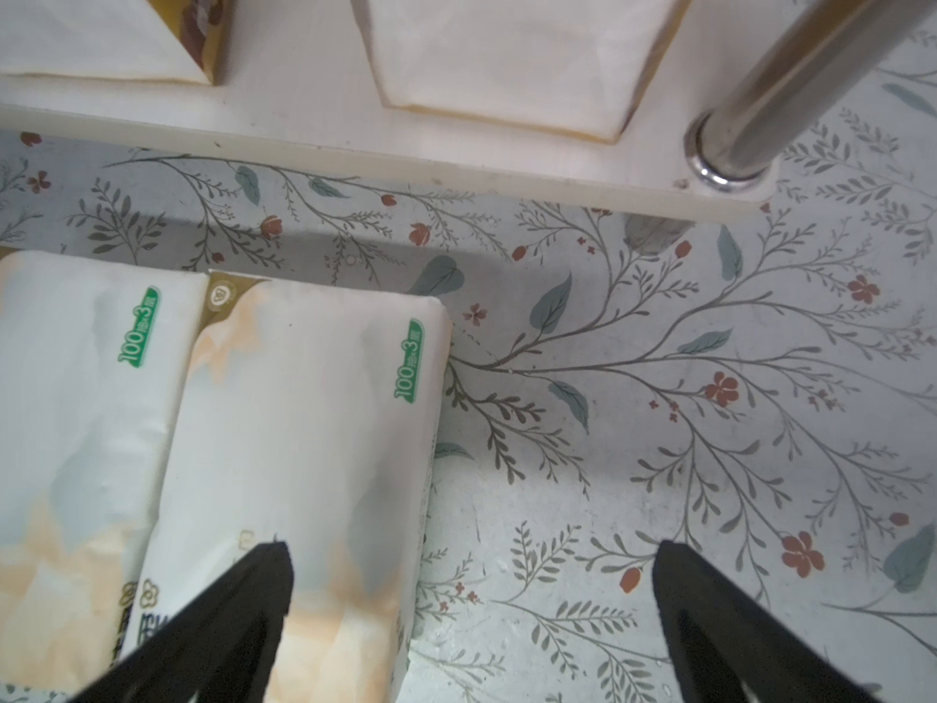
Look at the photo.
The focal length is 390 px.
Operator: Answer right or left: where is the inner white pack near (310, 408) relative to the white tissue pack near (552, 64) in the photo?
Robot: left
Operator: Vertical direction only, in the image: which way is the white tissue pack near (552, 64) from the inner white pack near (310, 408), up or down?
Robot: up
